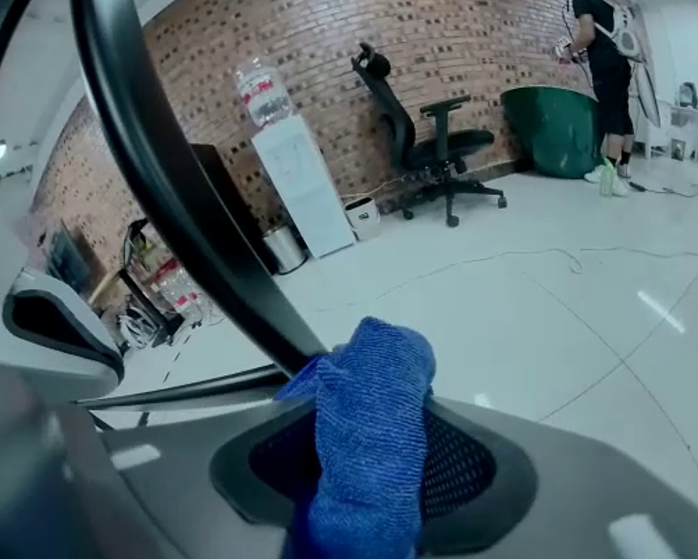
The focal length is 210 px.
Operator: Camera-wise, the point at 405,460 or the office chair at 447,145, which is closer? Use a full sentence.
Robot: The nearer to the camera, of the point at 405,460 and the office chair at 447,145, is the point at 405,460.
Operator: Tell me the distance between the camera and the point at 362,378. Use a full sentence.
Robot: The point at 362,378 lies at roughly 7.8 cm from the camera.
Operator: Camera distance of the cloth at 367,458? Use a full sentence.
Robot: Seen from the camera, the cloth at 367,458 lies at a depth of 6.2 cm.
